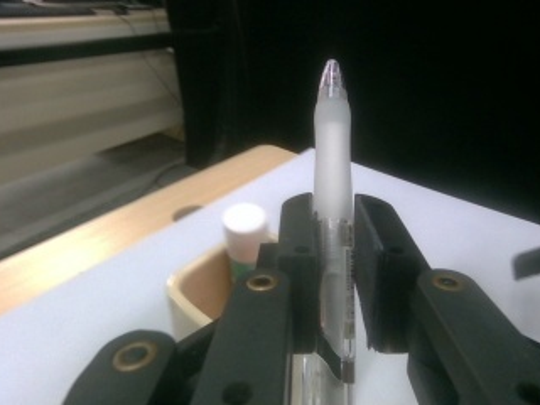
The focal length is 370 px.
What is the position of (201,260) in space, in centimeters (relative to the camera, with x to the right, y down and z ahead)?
(-4.0, 3.5, 22.3)

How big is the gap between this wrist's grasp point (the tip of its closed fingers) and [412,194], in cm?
43.5

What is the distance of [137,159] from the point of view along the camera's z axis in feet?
6.786

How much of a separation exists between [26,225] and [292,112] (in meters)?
1.181

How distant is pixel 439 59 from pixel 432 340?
870 mm

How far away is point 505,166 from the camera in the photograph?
75.9cm

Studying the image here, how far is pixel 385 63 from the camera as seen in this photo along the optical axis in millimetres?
878

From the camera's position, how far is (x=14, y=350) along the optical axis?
0.972 feet

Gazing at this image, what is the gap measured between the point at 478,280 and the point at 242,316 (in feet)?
1.240

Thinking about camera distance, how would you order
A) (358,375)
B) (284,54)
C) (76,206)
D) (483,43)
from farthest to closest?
(76,206), (284,54), (483,43), (358,375)

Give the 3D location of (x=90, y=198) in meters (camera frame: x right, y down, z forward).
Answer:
(-0.819, -0.019, 1.744)

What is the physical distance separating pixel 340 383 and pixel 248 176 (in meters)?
0.516

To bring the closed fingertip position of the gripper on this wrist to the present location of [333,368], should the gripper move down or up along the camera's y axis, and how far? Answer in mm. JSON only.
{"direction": "down", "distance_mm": 28}

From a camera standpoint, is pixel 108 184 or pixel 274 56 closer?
pixel 274 56

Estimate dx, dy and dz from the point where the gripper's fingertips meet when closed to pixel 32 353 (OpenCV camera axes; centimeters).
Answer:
(-19.9, 10.8, 18.1)

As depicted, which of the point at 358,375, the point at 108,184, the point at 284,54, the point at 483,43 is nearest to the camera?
the point at 358,375

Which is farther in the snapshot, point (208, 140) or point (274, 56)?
point (208, 140)

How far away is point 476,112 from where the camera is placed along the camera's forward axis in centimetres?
76.1

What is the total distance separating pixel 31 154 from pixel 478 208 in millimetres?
1486

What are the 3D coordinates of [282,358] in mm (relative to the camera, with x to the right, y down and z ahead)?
(2, 22, 52)

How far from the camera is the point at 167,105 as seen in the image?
6.078ft

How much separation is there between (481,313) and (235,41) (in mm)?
1415

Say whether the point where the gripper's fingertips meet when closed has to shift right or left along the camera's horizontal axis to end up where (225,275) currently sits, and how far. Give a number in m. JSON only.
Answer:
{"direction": "left", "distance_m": 0.048}

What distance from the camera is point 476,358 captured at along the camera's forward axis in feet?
0.161

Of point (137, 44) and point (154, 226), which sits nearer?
point (154, 226)

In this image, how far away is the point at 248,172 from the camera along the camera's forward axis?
1.952 ft

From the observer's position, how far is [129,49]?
3.807 ft
